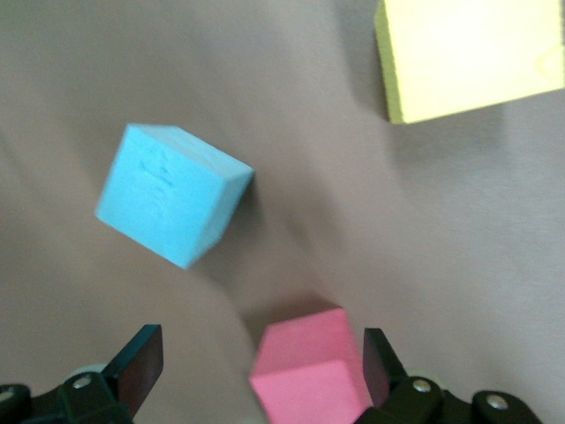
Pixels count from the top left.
If this photo were printed as a transparency, would the light blue block seen at (x=172, y=193) appear on the right or left when viewed face-down? right
If someone who confuses left with right were asked to point at the object on the right here, which would they point at, the red block seen at (x=308, y=372) or the light blue block seen at (x=172, y=193)? the light blue block
